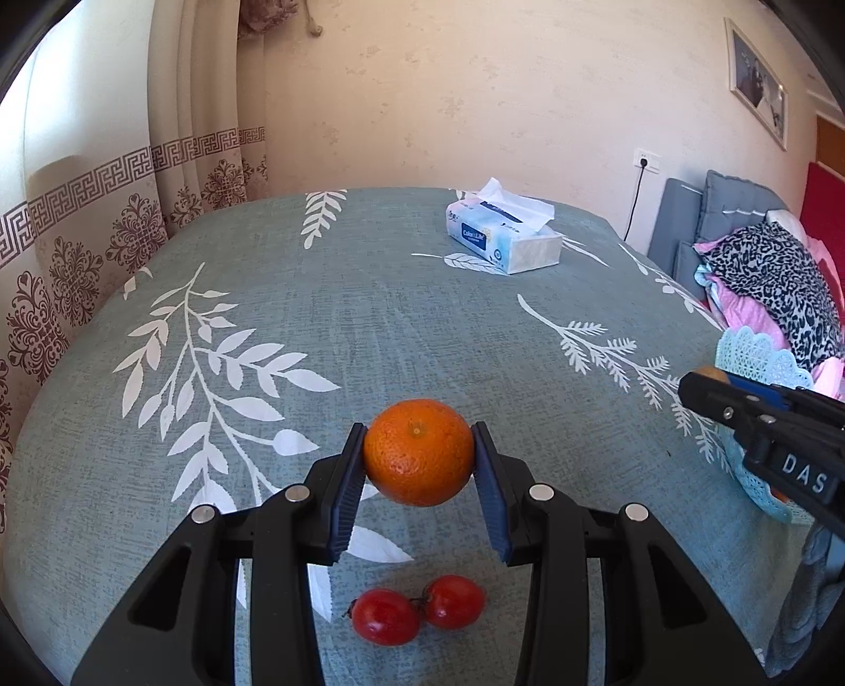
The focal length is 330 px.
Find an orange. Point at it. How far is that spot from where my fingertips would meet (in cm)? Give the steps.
Where the fingertips would meet: at (418, 433), depth ≈ 13.1 cm
Orange: at (419, 458), depth ≈ 9.6 cm
Forward = object depth - fingertip depth = 9.6 - 13.1 = -3.5 cm
Right of the fingertips ≈ 0.0 cm
Down from the fingertips ≈ -0.1 cm
Distance = √(forward² + right² + down²) = √((-3.5)² + 0.0² + (-0.1)²) = 3.5 cm
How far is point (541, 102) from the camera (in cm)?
85.0
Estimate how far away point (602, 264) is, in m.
0.39
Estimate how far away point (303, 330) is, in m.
0.25
